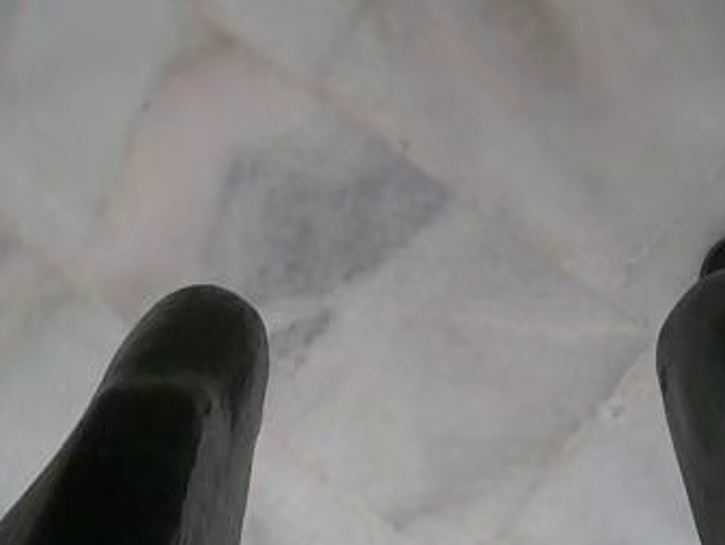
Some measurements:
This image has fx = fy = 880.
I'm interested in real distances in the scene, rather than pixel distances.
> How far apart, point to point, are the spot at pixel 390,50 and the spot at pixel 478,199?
4.8 inches
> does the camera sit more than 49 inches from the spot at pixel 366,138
Nope
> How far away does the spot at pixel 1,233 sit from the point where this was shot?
28.8 inches
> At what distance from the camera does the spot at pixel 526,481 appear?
24.4 inches
